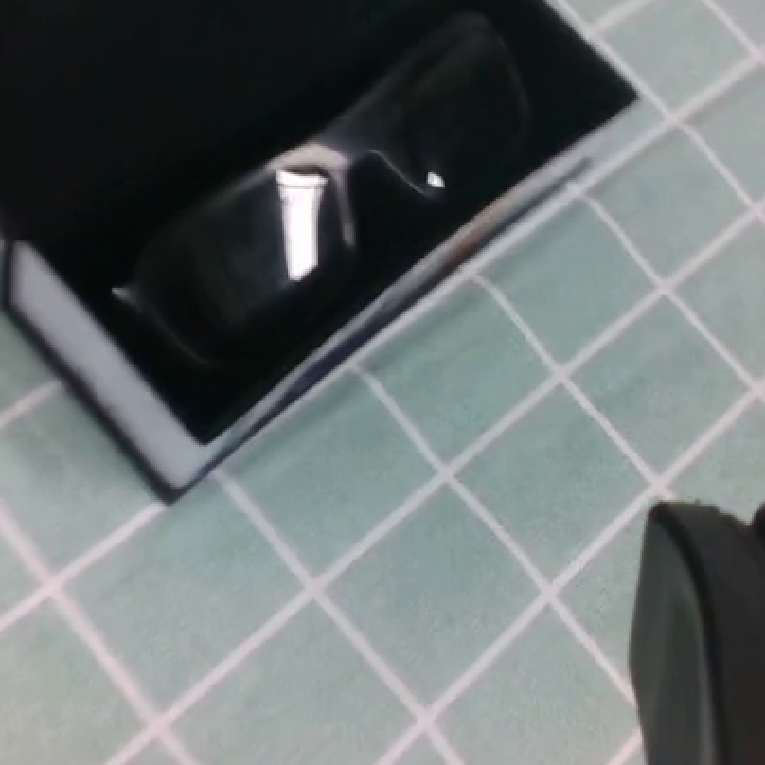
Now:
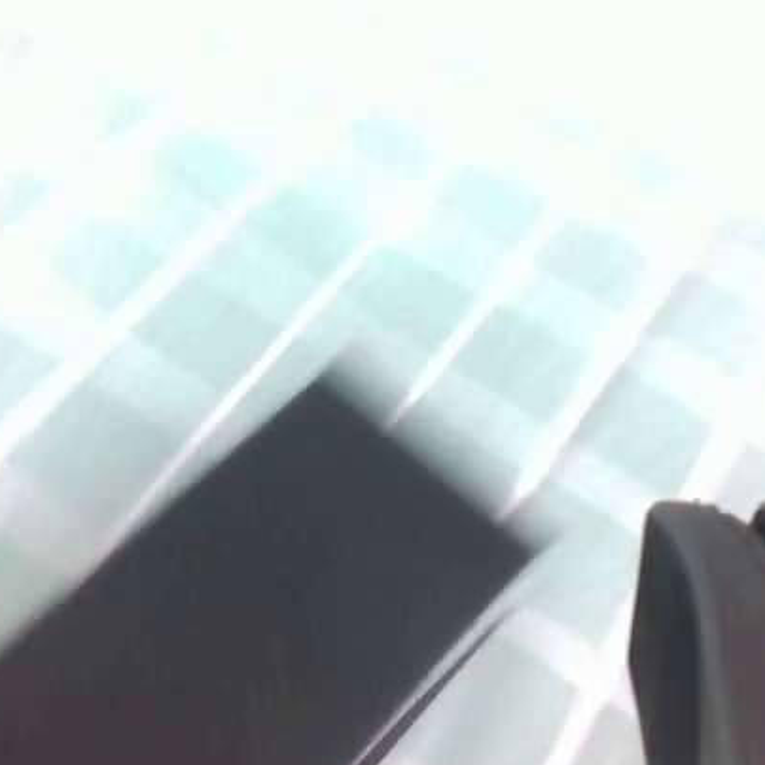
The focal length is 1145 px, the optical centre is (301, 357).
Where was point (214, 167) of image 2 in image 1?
out of view
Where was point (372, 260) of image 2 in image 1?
out of view
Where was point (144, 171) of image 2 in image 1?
out of view
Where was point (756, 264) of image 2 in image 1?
out of view
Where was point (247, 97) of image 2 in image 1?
out of view
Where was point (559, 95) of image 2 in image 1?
out of view
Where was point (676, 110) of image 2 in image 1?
out of view
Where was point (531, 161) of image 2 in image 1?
out of view
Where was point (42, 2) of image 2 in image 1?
out of view
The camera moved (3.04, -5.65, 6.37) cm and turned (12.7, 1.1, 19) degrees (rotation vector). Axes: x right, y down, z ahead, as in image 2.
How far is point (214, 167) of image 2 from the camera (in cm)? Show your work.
Same point in image 1: out of view, so can't triangulate
Depth by eye: about 36.8 cm
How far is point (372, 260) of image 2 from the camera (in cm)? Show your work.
Same point in image 1: out of view, so can't triangulate
Depth by eye: about 35.2 cm
